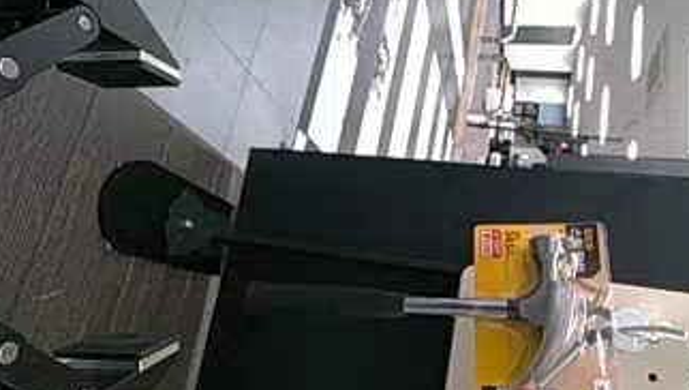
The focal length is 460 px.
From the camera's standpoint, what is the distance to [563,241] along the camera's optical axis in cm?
30.1

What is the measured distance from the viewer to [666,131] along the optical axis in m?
3.25

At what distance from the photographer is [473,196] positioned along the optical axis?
43.8cm

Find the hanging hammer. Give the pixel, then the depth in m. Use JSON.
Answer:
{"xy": [550, 309], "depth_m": 0.280}

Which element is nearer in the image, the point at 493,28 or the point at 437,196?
the point at 437,196

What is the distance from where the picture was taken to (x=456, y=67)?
15.948 ft

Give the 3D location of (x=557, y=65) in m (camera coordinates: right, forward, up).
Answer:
(2.617, 5.515, 1.593)

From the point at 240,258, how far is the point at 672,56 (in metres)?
4.00

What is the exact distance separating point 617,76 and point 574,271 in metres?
4.73

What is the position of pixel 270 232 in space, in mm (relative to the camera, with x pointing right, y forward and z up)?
(-75, 486, -39)

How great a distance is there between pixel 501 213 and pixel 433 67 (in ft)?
13.51

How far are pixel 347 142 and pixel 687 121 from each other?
2.37m

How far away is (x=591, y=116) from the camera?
4767 mm

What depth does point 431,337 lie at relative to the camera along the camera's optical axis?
16.51 inches

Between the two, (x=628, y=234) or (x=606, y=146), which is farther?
(x=606, y=146)

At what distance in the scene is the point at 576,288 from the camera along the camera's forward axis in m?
0.29

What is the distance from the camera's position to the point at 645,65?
3758 millimetres

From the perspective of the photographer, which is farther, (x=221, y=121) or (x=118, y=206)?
(x=221, y=121)
